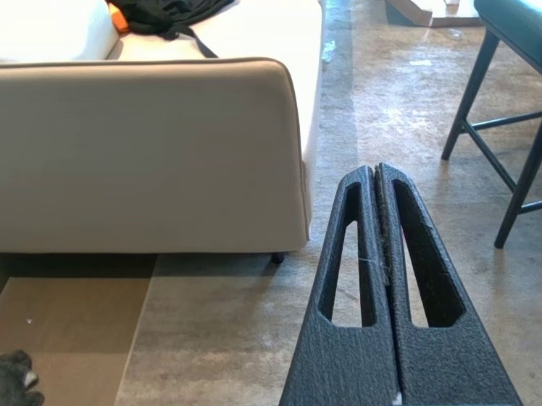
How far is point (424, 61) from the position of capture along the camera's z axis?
1.790 meters

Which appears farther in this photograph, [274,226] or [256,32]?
[256,32]

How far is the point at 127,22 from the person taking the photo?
1311 mm

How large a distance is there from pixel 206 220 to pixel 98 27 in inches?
21.57

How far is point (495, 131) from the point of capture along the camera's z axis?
1504 millimetres

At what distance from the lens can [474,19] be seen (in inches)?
74.72

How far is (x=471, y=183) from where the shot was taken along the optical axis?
1374 mm

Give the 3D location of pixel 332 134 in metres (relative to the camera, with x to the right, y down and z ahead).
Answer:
(0.214, -0.235, 1.586)

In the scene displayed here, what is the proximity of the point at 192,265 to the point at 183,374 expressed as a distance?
299 mm

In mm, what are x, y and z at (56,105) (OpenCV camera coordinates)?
(-358, -166, 846)

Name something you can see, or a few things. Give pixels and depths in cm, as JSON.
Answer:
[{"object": "dark grey cloth", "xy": [6, 394], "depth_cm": 112.2}]

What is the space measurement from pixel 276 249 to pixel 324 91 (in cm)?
82.3

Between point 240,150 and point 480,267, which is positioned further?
point 480,267

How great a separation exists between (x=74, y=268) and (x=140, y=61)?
780 mm

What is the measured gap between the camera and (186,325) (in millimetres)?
1204

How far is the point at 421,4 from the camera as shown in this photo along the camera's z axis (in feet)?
6.337

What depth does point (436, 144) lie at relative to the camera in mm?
1500

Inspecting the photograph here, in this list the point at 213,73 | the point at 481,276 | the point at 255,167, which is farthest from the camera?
the point at 481,276
